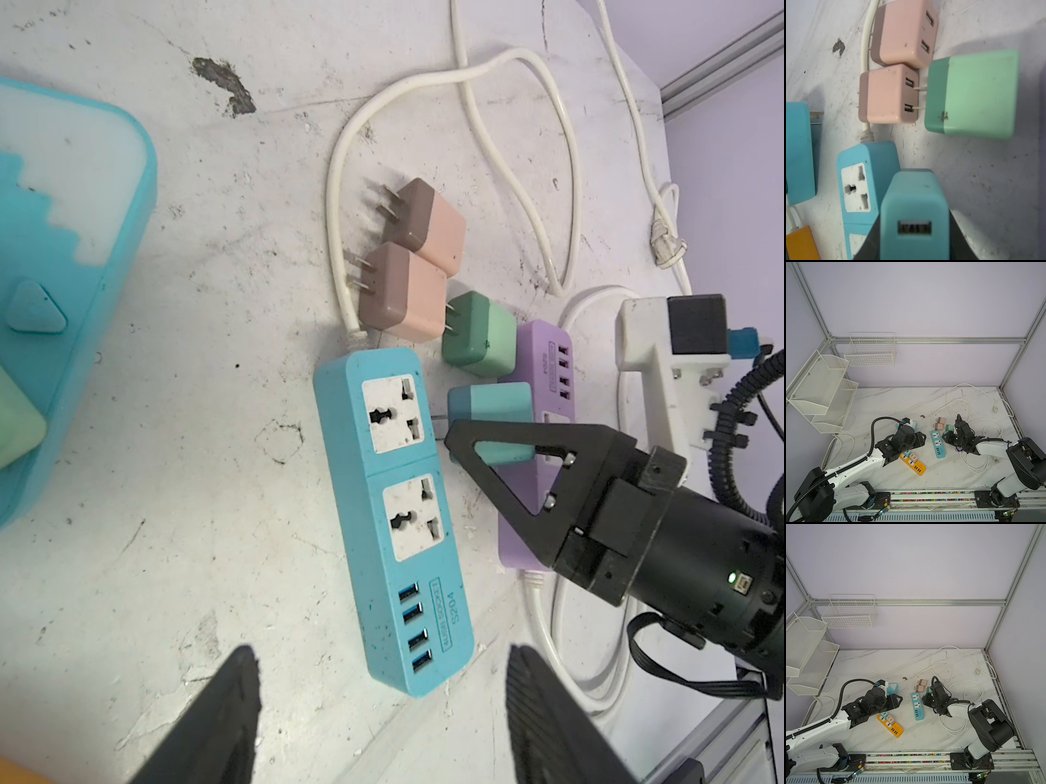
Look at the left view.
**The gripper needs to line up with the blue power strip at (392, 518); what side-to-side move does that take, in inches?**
Roughly 0.1 inches right for the blue power strip at (392, 518).

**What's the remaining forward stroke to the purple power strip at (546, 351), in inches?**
9.7 inches from the fingertips.

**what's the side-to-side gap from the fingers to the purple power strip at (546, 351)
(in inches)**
Probably 4.4 inches right.

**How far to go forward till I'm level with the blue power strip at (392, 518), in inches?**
About 4.7 inches along the axis.

